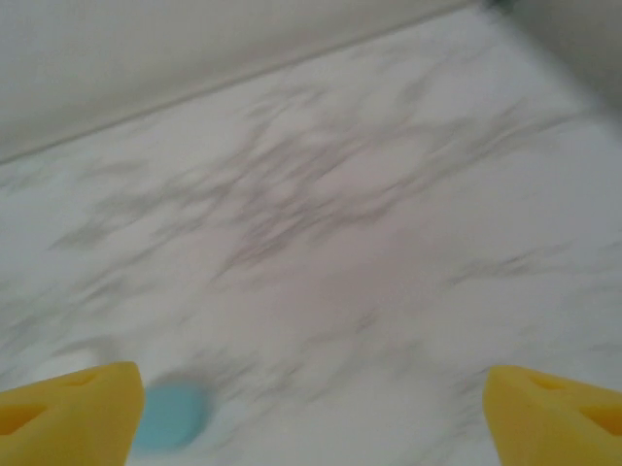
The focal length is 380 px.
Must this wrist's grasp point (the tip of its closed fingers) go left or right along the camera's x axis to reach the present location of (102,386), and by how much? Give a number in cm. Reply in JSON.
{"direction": "left", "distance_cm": 4.3}

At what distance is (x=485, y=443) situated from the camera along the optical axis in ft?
0.77

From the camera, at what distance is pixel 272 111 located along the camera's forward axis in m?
0.45

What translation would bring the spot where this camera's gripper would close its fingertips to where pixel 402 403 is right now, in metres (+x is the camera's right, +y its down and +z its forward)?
(0.061, 0.077, 0.163)

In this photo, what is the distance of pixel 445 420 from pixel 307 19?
0.47m

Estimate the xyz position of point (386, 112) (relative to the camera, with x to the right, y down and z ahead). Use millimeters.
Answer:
(80, -133, 409)

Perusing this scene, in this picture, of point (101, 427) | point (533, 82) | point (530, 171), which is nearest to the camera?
point (101, 427)

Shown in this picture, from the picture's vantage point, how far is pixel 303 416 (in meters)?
0.26

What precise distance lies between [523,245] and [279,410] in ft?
0.73

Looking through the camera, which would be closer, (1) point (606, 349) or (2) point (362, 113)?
(1) point (606, 349)

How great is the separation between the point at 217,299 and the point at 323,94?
0.27 m

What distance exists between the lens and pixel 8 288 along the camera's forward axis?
37.8 centimetres

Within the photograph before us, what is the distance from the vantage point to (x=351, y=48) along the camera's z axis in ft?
1.58

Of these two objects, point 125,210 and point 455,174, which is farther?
point 125,210

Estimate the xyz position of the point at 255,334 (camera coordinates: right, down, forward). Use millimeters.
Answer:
(-44, 78, 303)

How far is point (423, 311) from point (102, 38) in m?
0.46

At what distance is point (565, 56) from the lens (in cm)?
43.7

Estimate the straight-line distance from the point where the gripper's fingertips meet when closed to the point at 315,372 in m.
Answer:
0.20

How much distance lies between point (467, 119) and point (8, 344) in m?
0.48

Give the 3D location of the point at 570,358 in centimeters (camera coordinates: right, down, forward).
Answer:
(17.1, 8.1, 25.1)

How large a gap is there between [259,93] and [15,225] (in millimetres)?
317

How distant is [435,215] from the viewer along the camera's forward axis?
32.9 centimetres

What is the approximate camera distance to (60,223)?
0.41 meters

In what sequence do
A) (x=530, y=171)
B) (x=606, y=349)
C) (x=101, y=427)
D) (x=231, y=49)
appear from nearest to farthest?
(x=101, y=427)
(x=606, y=349)
(x=530, y=171)
(x=231, y=49)

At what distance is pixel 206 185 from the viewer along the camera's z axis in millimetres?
401

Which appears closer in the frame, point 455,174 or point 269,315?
point 269,315

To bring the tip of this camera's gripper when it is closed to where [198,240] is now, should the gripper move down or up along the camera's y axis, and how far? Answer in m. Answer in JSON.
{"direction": "up", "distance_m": 0.031}
